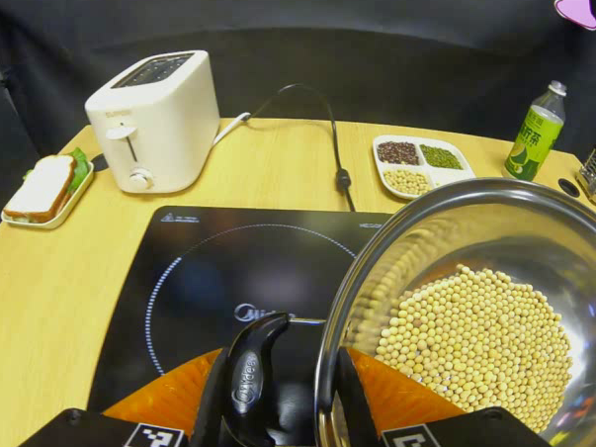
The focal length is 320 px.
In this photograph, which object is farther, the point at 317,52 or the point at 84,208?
the point at 317,52

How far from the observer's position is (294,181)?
346 mm

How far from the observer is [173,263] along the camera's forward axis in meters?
0.23

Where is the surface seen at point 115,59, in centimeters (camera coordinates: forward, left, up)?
(45.4, 34.9, 35.6)

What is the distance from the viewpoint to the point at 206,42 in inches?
17.65

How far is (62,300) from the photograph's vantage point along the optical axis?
22.6 centimetres

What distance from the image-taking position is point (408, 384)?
9.9cm

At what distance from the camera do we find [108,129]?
0.26 metres

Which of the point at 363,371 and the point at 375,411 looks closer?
the point at 375,411

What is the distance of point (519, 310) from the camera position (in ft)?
0.60

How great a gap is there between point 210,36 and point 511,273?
568mm

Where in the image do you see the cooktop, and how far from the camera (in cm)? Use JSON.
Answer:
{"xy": [215, 274], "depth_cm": 22.7}

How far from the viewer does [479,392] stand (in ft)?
0.48

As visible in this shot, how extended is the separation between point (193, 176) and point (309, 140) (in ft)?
0.55

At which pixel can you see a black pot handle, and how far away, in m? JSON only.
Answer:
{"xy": [253, 378], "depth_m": 0.117}

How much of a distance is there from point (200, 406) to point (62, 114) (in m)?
0.77

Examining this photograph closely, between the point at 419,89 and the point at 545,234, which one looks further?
the point at 419,89

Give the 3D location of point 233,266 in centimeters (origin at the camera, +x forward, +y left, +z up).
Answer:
(23.2, 4.8, -3.7)

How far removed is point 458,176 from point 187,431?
0.36 m
